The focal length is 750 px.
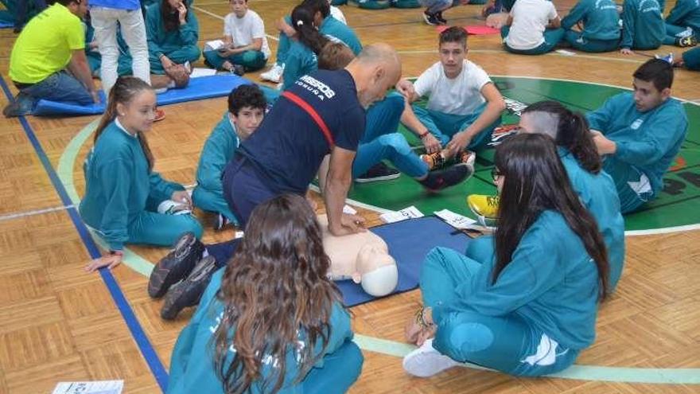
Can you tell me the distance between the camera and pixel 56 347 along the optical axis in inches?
132

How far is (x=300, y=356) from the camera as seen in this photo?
7.02 feet

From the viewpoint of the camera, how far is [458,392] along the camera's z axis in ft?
9.94

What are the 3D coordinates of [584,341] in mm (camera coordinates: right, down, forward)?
(938, 577, 3012)

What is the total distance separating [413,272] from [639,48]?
6488 millimetres

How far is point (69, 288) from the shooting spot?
3844 mm

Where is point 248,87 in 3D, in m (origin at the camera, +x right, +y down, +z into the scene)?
(-0.58, -0.63, 4.32)

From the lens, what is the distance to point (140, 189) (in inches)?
160

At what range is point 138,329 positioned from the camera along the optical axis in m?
3.50

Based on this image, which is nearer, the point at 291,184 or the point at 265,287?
the point at 265,287

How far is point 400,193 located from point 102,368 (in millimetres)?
2444

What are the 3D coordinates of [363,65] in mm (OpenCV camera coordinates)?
(66, -621, 3557)

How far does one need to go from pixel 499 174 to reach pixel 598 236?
17.6 inches

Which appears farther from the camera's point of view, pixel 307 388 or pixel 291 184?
pixel 291 184

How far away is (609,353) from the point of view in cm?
329

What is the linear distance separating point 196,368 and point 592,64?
728 cm

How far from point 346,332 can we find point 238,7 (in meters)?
6.08

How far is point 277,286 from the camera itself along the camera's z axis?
2.07 metres

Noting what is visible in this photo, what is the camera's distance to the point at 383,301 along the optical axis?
3717 mm

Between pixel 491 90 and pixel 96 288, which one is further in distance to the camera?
pixel 491 90

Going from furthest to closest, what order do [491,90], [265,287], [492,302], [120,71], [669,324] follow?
[120,71], [491,90], [669,324], [492,302], [265,287]

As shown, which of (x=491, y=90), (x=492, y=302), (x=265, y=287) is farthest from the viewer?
(x=491, y=90)

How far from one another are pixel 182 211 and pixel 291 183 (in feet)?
3.61
